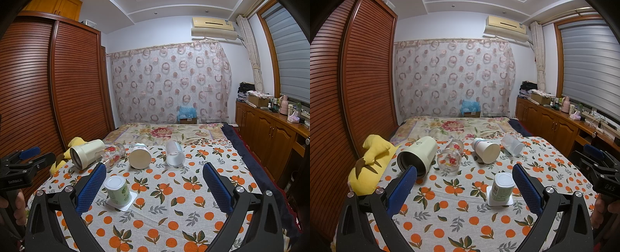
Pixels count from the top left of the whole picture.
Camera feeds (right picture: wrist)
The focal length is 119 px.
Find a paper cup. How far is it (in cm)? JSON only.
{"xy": [486, 150], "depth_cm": 35.0}
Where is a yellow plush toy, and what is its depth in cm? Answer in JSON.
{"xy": [368, 165], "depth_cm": 40.8}
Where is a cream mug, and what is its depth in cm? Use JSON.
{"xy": [418, 156], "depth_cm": 26.8}
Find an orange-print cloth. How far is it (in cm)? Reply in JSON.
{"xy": [457, 213], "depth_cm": 21.3}
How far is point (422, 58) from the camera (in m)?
1.78
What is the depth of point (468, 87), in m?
2.13
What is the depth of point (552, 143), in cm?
131.7
